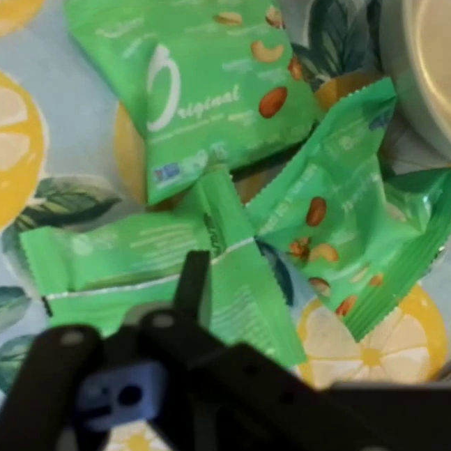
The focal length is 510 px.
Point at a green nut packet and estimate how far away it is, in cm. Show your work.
Position in the image: (360, 228)
Edges: (307, 141), (426, 266)
Apparent size = sqrt((426 - 307)**2 + (266 - 141)**2) = 173 px
Real size ~ 7.4 cm
Distance from the camera = focal length * real size / apparent size = 510 * 7.4 / 173 = 21.8 cm
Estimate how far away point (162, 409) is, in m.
0.116
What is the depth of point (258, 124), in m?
0.212
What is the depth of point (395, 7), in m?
0.192
